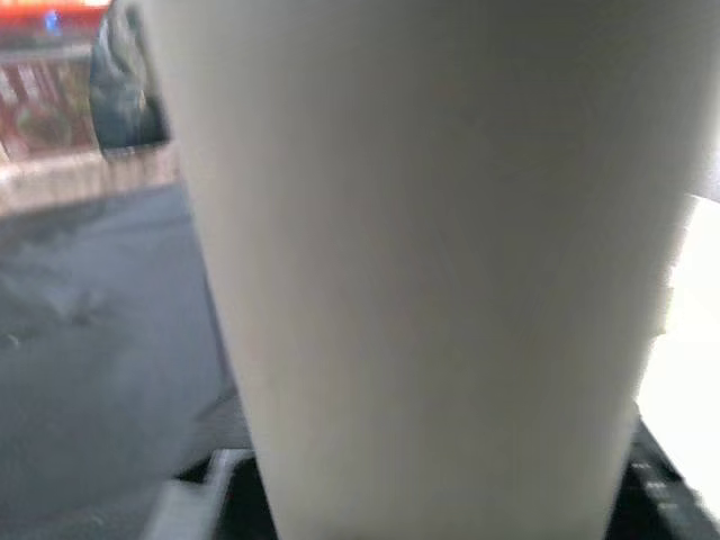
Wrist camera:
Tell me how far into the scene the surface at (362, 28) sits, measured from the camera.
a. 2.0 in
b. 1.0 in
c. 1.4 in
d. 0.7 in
c
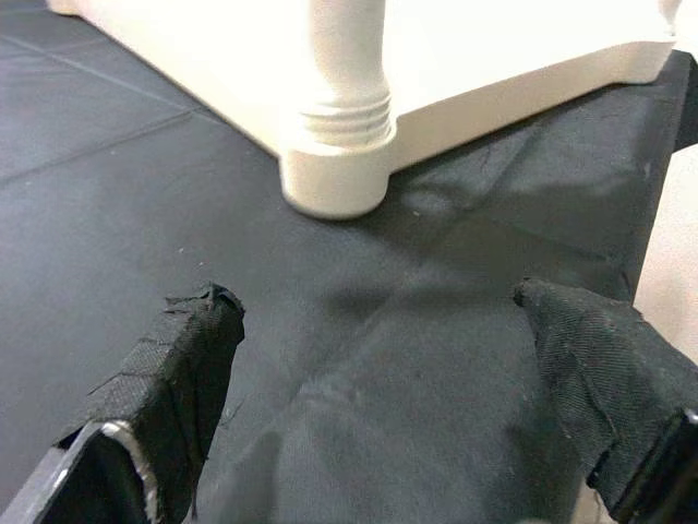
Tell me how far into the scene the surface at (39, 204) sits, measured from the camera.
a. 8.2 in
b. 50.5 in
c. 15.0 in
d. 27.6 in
a
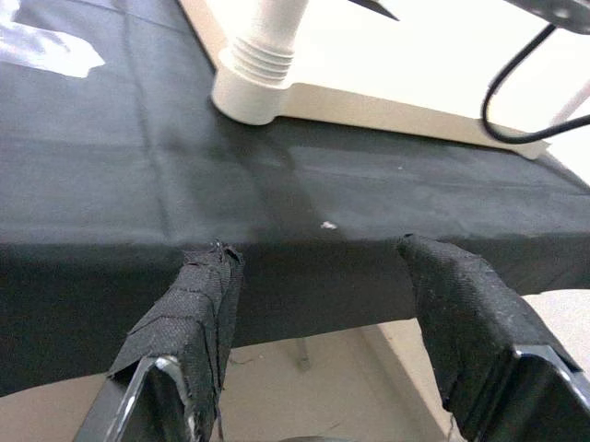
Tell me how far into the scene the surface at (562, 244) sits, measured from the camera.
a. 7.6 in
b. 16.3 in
b
